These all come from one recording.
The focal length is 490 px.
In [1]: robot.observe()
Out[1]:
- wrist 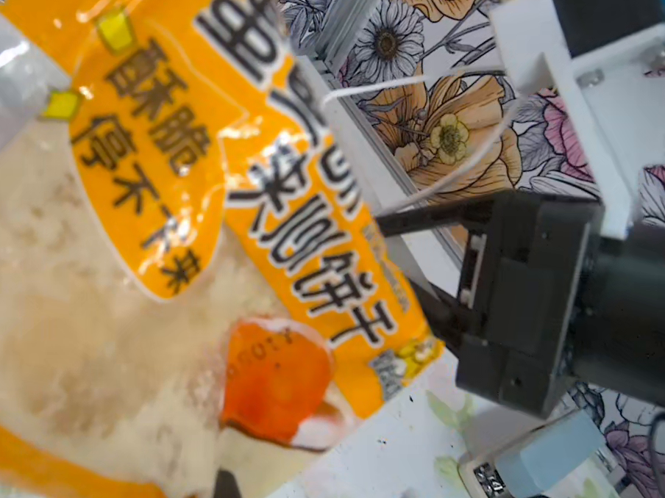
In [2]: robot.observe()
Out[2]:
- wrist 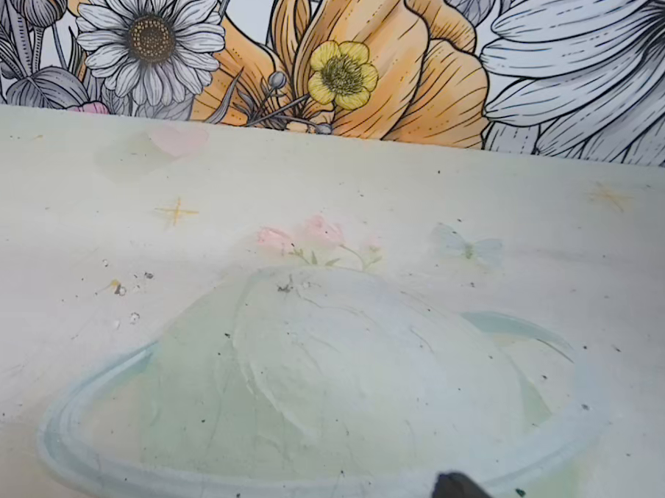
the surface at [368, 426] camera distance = 10 inches.
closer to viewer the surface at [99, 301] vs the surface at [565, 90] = The surface at [99, 301].
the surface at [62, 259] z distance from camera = 11 inches.
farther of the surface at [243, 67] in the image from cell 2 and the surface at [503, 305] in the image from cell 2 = The surface at [243, 67] in the image from cell 2.
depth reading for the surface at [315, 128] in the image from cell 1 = 3 inches.
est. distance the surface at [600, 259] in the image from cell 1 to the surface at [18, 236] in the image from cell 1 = 7 inches.
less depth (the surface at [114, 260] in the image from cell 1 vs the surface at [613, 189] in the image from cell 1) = The surface at [114, 260] in the image from cell 1.
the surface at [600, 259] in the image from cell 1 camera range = 8 inches.
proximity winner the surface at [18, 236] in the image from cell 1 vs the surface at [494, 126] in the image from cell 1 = The surface at [18, 236] in the image from cell 1.
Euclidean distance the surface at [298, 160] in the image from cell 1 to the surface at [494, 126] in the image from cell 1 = 26 inches.
